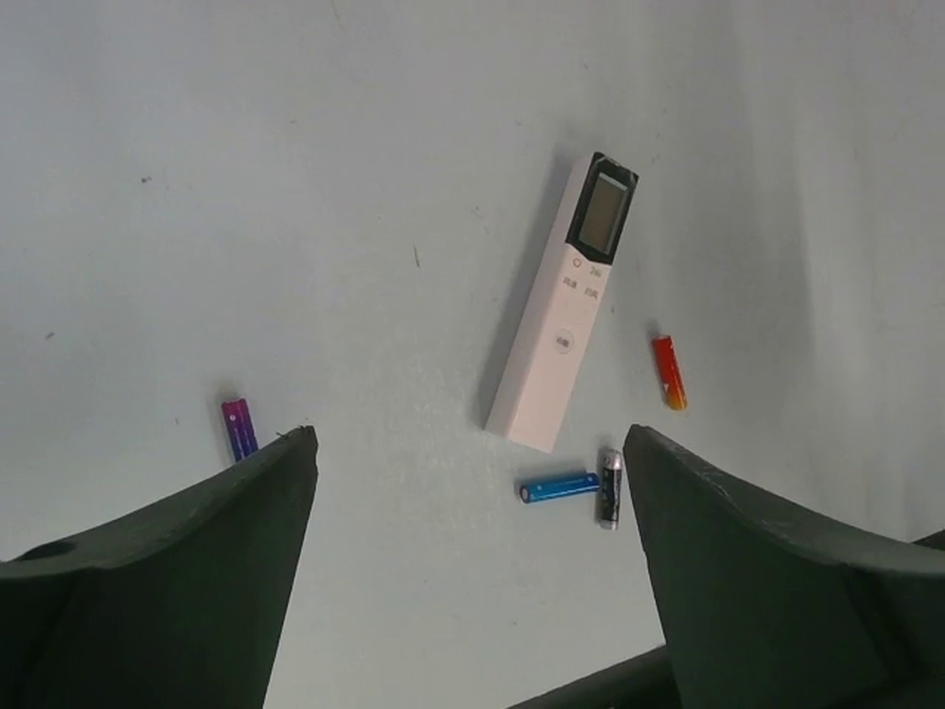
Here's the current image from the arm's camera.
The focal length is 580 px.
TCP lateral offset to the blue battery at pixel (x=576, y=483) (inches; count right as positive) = +2.1
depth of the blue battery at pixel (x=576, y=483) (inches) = 12.1
